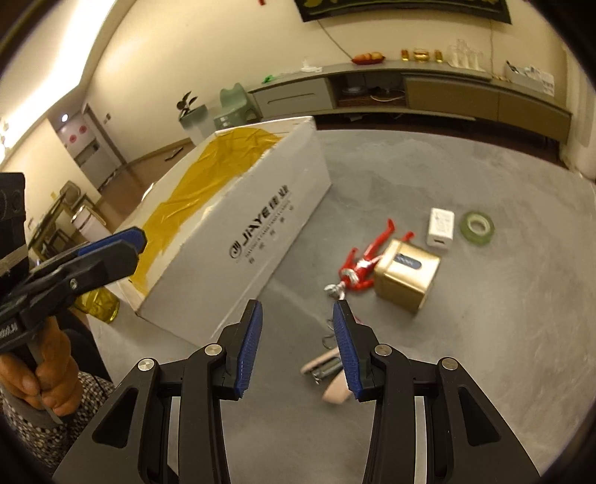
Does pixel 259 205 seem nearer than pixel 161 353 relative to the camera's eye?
Yes

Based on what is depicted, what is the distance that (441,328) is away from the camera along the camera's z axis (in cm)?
18.0

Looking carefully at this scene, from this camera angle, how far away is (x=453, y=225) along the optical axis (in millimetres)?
220

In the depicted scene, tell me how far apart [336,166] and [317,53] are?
5.143 feet

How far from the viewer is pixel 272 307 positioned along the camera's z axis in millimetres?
260

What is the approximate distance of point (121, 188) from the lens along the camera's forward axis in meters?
3.001

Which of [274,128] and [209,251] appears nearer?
[209,251]

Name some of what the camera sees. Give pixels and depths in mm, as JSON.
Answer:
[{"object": "white charger", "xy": [441, 225], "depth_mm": 225}, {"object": "gold tin", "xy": [405, 273], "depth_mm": 182}, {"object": "white box", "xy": [260, 223], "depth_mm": 246}, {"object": "green tape roll", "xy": [476, 227], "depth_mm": 219}, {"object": "low cabinet", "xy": [447, 89], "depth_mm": 822}]

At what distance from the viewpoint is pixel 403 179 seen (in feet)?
1.052

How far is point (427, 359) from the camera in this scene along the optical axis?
168 mm

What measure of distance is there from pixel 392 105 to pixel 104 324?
165.4 cm

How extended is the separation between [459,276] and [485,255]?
1.96 inches

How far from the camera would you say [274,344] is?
230 mm

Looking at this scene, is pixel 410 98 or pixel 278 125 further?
pixel 410 98

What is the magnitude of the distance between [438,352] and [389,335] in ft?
0.178

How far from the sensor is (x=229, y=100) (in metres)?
1.755

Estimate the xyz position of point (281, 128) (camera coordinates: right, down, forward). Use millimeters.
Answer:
(-21, -180, 317)

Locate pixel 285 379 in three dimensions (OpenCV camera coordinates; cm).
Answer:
(-1.0, 13.2, 20.2)
